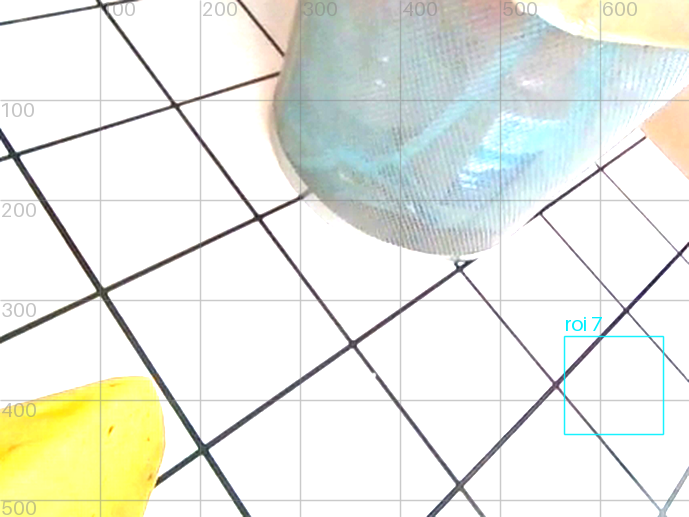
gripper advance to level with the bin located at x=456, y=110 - 22.0 centimetres
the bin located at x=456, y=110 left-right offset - right 0.7 centimetres
